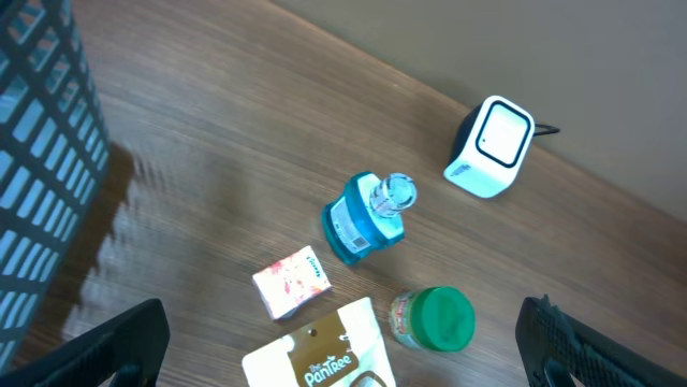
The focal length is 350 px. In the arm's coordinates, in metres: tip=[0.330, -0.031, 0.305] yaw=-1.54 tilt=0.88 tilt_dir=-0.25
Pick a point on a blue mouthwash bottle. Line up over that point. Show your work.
Blue mouthwash bottle: at (361, 218)
Spot straight below the gripper: (250, 328)
Offset right in the image ≈ 0.083 m
Offset up in the image ≈ 0.096 m
Image right, in the arm's axes = (cos(yaw), sin(yaw)) = (cos(-1.54), sin(-1.54)) = (0.031, -1.000)
Image up, in the arm's axes = (-sin(yaw), cos(yaw)) = (1.000, 0.031)
Move = offset right × image right + offset up × image up = 0.083 × (0.031, -1.000) + 0.096 × (1.000, 0.031) = (0.099, -0.080) m
New position = tip + move = (0.330, -0.031) + (0.099, -0.080) = (0.429, -0.111) m
Length of the move = √(0.099² + (-0.080)²) = 0.127 m
Lined up to begin with (within 0.02 m)? 0.127 ≥ 0.02, so no
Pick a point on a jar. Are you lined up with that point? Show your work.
Jar: at (433, 312)
Spot straight below the gripper: (250, 328)
Offset right in the image ≈ 0.176 m
Offset up in the image ≈ 0.016 m
Image right, in the arm's axes = (cos(yaw), sin(yaw)) = (cos(-1.54), sin(-1.54)) = (0.031, -1.000)
Image up, in the arm's axes = (-sin(yaw), cos(yaw)) = (1.000, 0.031)
Move = offset right × image right + offset up × image up = 0.176 × (0.031, -1.000) + 0.016 × (1.000, 0.031) = (0.021, -0.176) m
New position = tip + move = (0.330, -0.031) + (0.021, -0.176) = (0.351, -0.207) m
Length of the move = √(0.021² + (-0.176)²) = 0.177 m
Lined up (within 0.02 m)? 0.177 ≥ 0.02, so no
